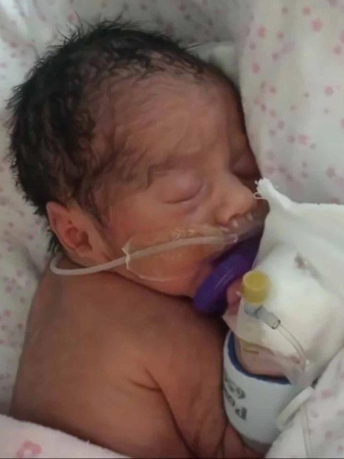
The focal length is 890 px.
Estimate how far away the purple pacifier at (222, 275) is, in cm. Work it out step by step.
Opposite edges: (256, 235), (206, 314)
True size ≈ 3.7 cm
Size in the image = √((256 − 206)² + (314 − 235)²) = 93 px
Distance from the camera = focal length × true size ÷ size in the image = 890 × 3.7 ÷ 93 = 35.4 cm
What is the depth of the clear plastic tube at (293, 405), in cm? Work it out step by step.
Opposite edges: (265, 310), (272, 456)
True size ≈ 5.3 cm
Size in the image = √((272 − 265)² + (456 − 310)²) = 146 px
Distance from the camera = focal length × true size ÷ size in the image = 890 × 5.3 ÷ 146 = 32.3 cm
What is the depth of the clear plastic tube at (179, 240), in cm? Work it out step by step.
Opposite edges: (53, 272), (262, 225)
True size ≈ 8.6 cm
Size in the image = √((262 − 53)² + (272 − 225)²) = 214 px
Distance from the camera = focal length × true size ÷ size in the image = 890 × 8.6 ÷ 214 = 35.8 cm
